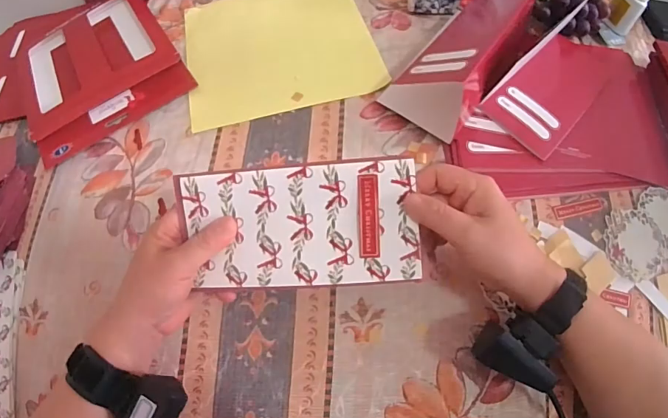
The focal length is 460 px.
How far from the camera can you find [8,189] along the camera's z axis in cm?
35.6

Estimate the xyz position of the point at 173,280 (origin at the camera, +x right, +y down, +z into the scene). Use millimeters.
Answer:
(-113, 52, 309)

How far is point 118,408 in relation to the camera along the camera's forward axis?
0.933ft

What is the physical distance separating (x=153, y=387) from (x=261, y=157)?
0.23 meters

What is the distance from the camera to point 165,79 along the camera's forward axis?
468 mm

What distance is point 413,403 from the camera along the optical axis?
33.7cm

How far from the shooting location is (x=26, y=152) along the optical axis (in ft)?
1.47

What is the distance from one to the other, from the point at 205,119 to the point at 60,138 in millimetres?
171

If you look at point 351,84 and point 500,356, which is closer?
point 500,356

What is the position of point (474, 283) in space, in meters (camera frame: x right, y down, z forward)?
(0.120, 0.063, 0.371)

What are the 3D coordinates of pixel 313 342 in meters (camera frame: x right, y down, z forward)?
(-0.015, 0.108, 0.359)

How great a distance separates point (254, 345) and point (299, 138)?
20.1cm

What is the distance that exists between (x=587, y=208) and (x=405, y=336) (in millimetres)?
221

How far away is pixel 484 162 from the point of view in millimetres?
410

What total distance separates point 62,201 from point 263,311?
245 millimetres

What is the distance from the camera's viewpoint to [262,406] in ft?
1.11

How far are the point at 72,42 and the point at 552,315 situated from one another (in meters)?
0.60

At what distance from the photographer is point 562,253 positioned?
1.240 ft

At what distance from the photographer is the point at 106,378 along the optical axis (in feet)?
0.94
